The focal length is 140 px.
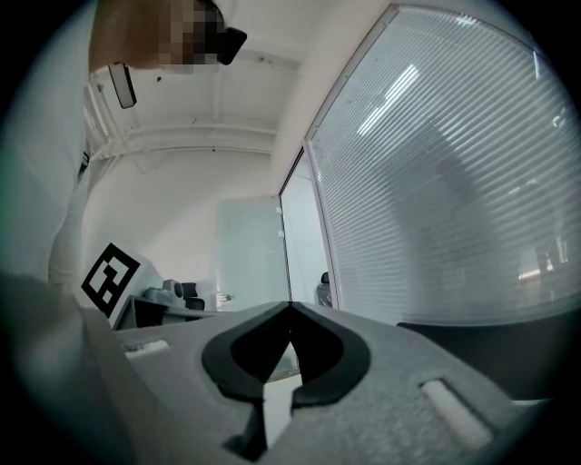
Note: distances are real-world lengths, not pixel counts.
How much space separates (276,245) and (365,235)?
1.246 m

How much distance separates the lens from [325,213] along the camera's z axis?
86.8 centimetres

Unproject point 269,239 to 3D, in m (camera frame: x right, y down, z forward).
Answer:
(-0.290, 0.089, 1.710)

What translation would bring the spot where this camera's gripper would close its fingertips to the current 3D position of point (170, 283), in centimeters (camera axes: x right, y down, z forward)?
(-13.6, 0.7, 1.7)

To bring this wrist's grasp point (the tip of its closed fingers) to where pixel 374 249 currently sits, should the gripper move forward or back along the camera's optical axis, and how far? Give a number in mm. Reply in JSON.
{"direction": "forward", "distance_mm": 426}

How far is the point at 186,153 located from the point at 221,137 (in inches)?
28.08

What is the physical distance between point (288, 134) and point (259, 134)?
93.9 centimetres

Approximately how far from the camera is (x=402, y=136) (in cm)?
36.7

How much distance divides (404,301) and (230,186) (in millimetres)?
2251

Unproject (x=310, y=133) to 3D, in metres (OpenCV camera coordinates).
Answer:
(0.149, -0.831, 0.998)

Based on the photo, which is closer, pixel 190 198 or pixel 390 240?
pixel 390 240

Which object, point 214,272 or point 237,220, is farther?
point 237,220

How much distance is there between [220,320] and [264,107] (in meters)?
2.564

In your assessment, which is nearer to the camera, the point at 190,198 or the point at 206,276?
the point at 206,276

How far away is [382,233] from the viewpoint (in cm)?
49.4

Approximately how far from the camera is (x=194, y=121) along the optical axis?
152.6 centimetres

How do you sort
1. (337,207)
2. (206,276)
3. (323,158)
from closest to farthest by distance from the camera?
(337,207) < (323,158) < (206,276)

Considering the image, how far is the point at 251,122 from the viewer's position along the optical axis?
1.851 meters

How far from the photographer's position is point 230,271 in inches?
61.09

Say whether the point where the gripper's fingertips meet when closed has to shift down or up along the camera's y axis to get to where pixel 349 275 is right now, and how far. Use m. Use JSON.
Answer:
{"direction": "down", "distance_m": 0.175}

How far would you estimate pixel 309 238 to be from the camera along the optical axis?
6.983 feet

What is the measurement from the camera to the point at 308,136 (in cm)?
103.1

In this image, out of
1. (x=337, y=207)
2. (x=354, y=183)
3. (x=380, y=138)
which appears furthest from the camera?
(x=337, y=207)

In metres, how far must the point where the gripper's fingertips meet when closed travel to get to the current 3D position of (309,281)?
1.979

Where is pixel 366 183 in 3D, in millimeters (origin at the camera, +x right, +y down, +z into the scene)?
(338, -225, 563)

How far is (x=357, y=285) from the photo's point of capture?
614 millimetres

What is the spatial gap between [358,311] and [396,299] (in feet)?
0.769
